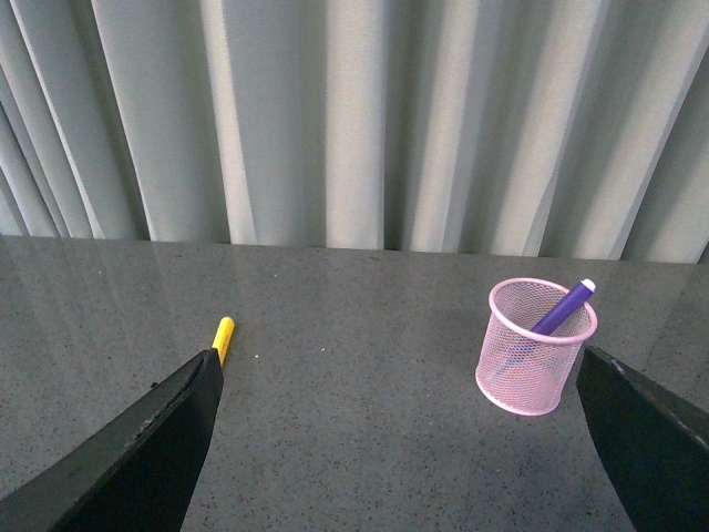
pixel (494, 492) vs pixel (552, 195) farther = pixel (552, 195)
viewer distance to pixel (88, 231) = 67.2cm
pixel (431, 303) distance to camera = 56.0cm
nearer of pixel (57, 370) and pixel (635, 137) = pixel (57, 370)
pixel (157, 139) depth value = 58.9cm
